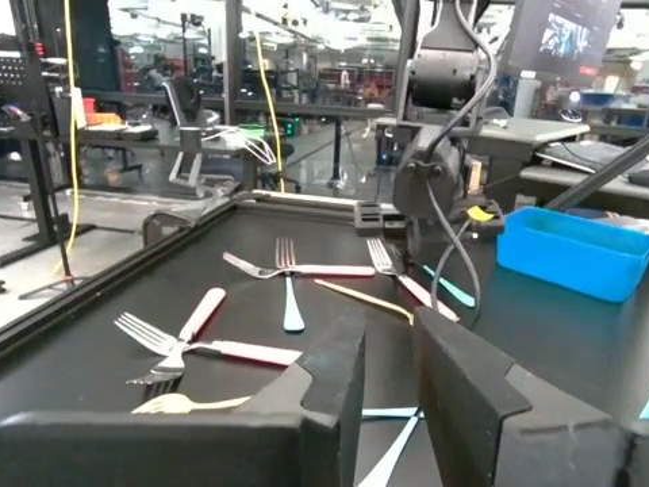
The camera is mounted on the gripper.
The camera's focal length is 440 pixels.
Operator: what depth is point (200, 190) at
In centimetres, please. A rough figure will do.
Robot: That's 329cm.
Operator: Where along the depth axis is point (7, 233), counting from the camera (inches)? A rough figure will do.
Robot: That's 119in.
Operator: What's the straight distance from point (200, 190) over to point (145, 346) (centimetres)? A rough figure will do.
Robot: Best guess: 302cm.
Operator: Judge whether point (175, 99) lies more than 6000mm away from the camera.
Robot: no
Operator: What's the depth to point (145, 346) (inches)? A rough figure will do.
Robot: About 16in from the camera.
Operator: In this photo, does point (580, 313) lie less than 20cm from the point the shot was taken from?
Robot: no
